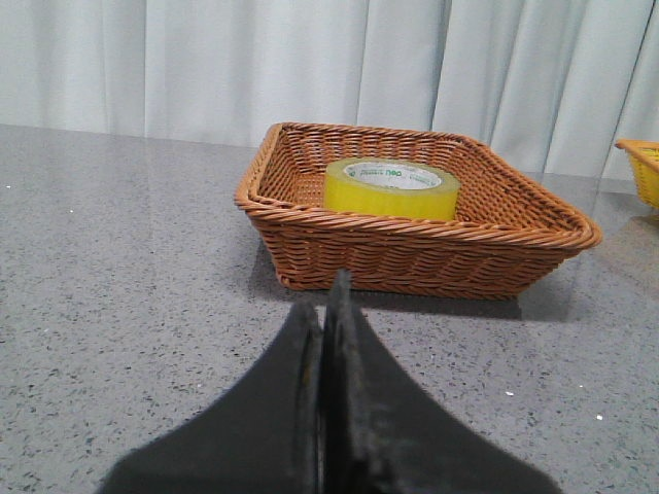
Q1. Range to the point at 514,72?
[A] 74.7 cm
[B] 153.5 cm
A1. [A]

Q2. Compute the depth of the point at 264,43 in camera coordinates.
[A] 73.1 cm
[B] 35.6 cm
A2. [A]

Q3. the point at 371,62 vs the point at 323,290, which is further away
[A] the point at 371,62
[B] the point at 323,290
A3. [A]

